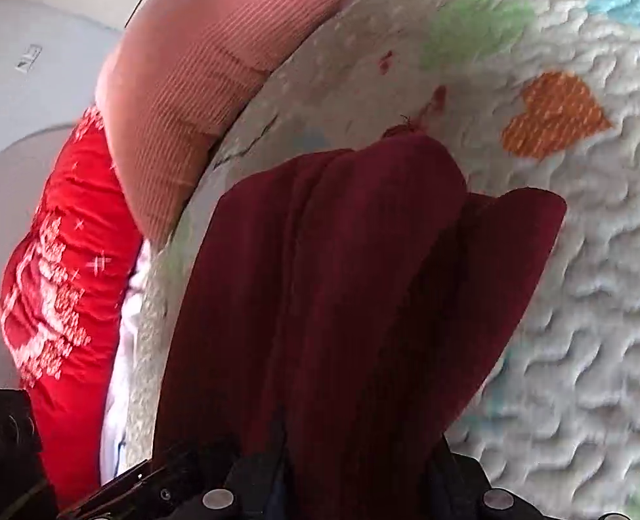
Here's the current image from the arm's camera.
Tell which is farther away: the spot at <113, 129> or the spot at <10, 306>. the spot at <10, 306>
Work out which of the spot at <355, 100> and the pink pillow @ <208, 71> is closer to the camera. the spot at <355, 100>
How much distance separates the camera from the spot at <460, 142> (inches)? 8.5 in
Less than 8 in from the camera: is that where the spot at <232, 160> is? nope
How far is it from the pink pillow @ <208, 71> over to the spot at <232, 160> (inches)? 4.3 in
